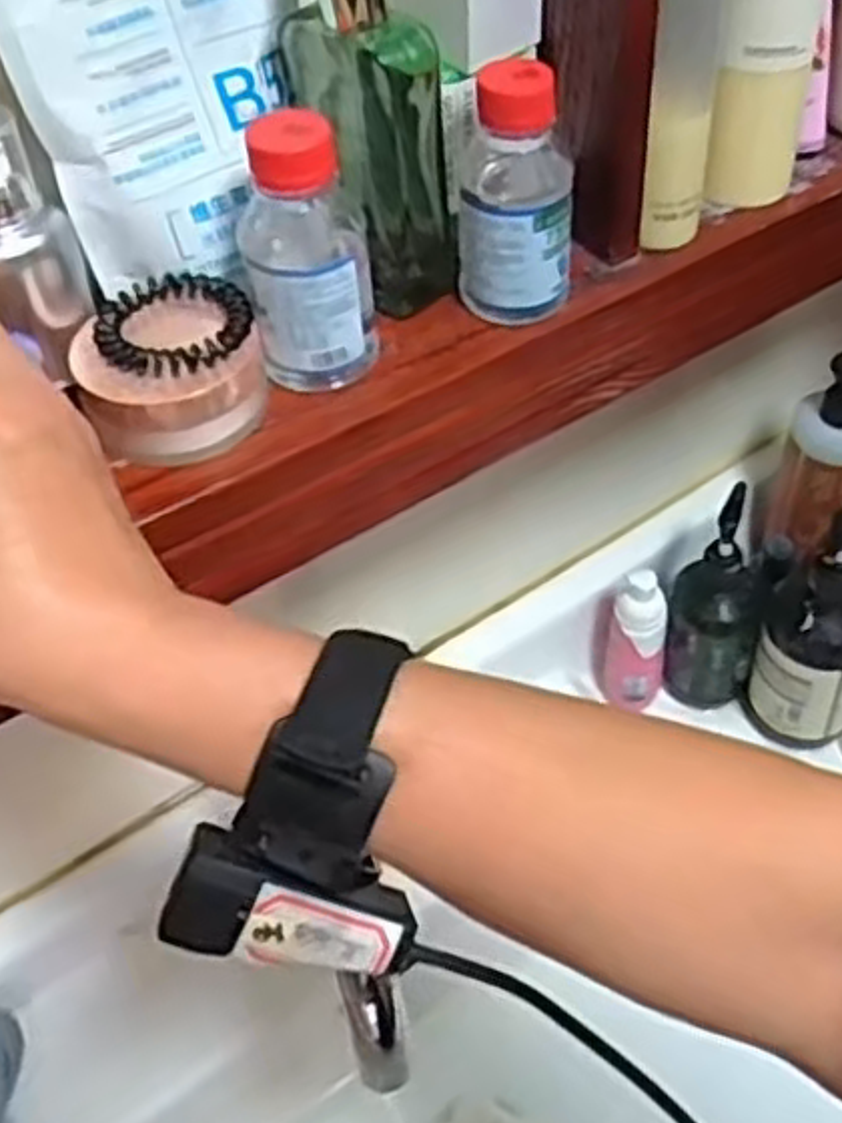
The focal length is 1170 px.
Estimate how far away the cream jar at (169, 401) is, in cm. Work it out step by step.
Edges: (71, 377), (267, 377)
Real size ≈ 7.1 cm
Apparent size = 267 − 71 = 196 px
Distance from the camera = focal length × real size / apparent size = 1170 × 7.1 / 196 = 42.4 cm
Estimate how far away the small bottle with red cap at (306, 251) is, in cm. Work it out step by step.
Edges: (269, 111), (337, 388)
Real size ≈ 10.4 cm
Apparent size = √((337 − 269)² + (388 − 111)²) = 285 px
Distance from the camera = focal length × real size / apparent size = 1170 × 10.4 / 285 = 42.7 cm
